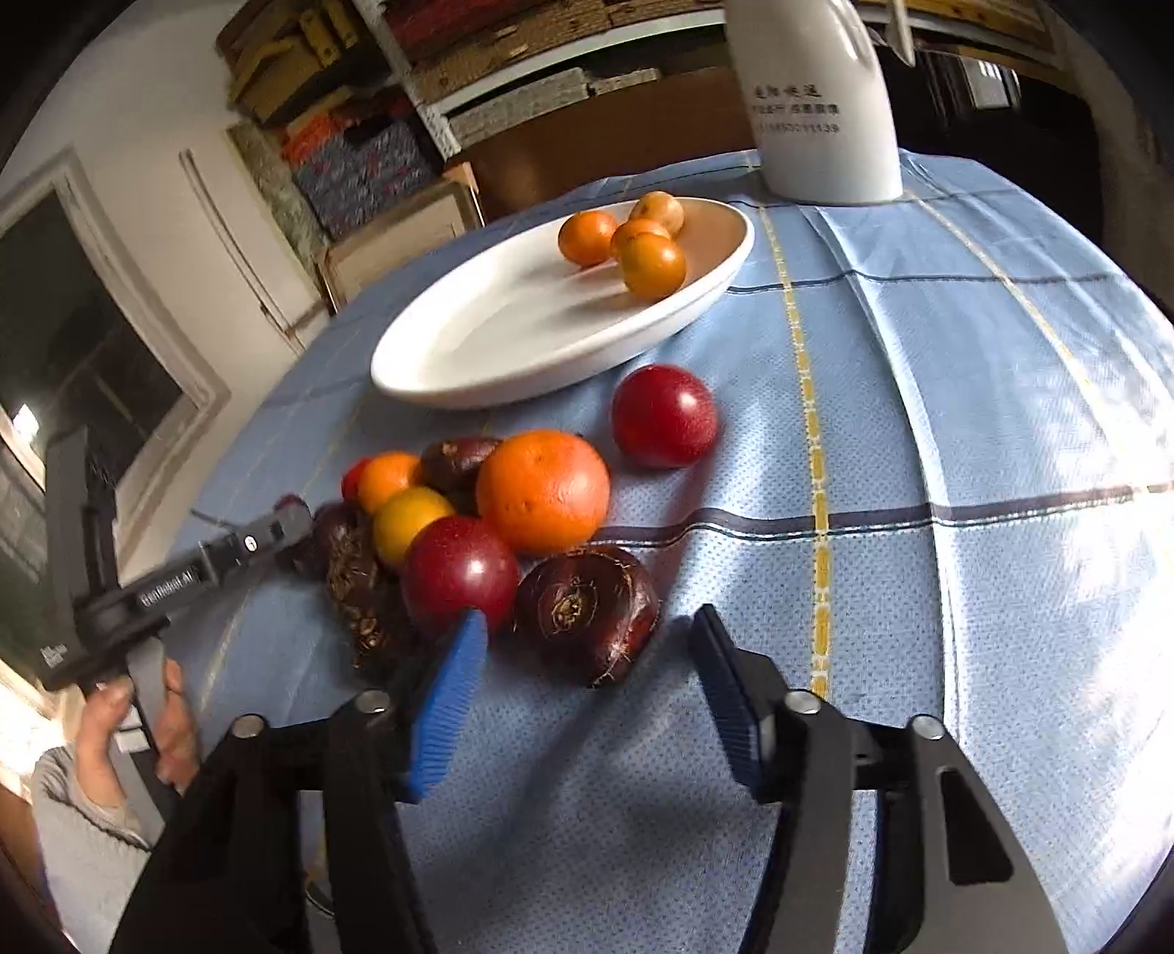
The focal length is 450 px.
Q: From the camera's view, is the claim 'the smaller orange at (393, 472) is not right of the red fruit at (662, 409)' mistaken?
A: No
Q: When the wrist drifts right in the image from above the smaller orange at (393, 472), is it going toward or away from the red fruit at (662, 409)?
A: Toward
